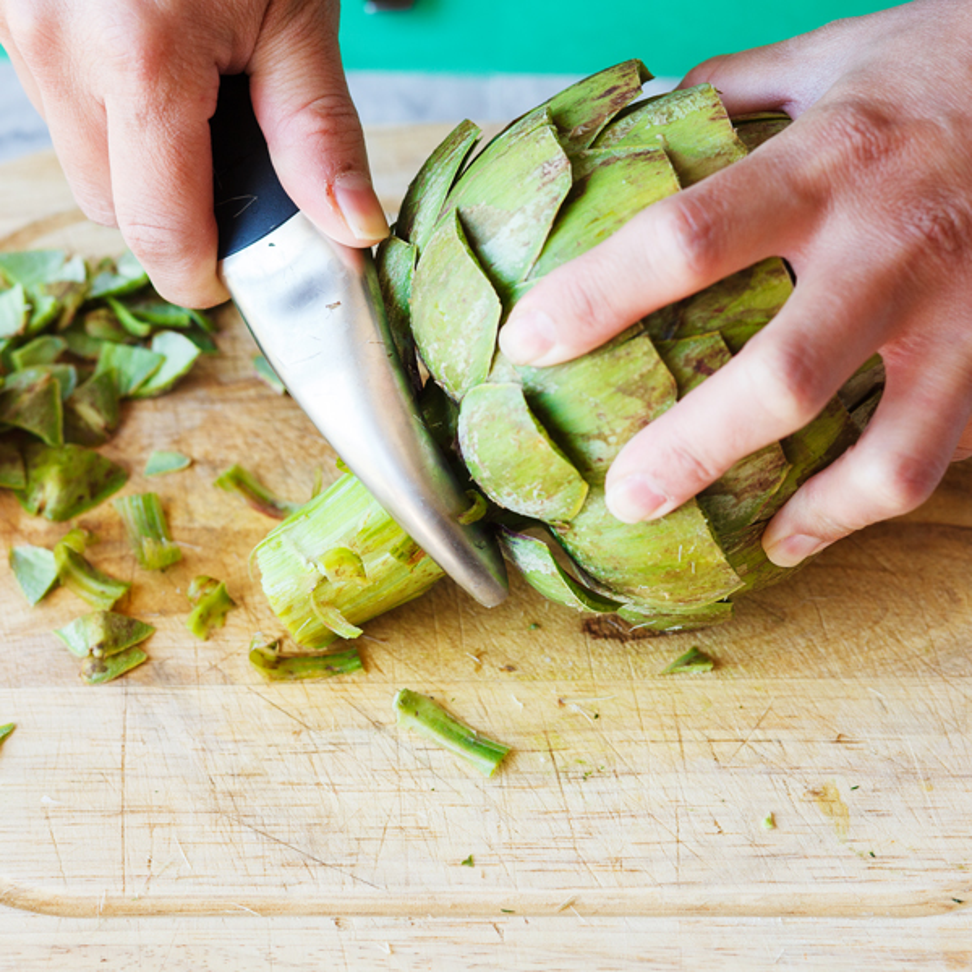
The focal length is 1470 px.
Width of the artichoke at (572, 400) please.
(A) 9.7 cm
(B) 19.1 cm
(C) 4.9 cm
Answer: A
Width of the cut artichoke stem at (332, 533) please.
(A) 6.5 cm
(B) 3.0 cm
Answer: B
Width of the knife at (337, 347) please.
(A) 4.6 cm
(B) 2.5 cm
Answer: B
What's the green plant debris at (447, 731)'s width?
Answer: 0.6 cm
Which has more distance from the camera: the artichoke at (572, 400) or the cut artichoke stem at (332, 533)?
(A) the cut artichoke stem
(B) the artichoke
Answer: A
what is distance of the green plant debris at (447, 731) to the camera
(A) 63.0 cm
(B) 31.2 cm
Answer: B
